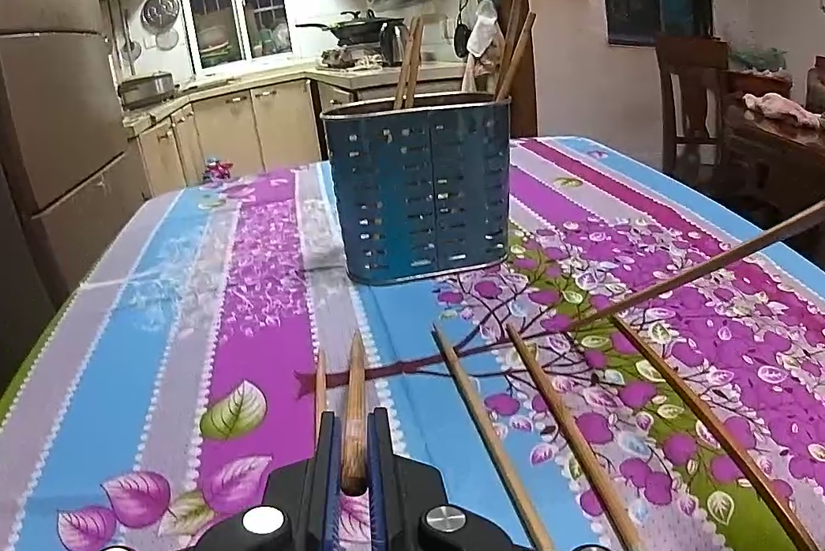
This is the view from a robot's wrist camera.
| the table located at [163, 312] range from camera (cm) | 41.4 |
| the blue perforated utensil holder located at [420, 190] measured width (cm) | 14.2 |
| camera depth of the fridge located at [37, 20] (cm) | 71.1 |
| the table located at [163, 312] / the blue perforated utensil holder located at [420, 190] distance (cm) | 24.6 |
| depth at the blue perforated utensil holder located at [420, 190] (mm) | 366 |
